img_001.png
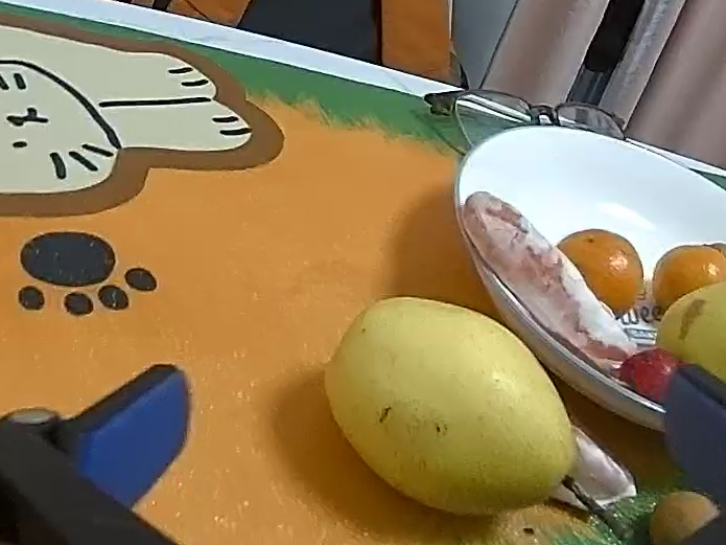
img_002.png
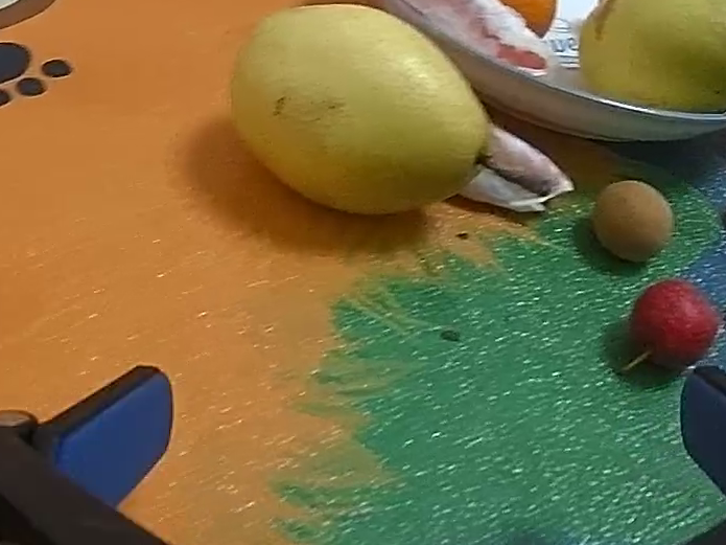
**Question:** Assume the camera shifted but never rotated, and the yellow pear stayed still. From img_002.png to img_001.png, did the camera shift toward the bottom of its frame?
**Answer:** no

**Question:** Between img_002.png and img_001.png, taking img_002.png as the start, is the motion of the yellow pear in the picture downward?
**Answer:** yes

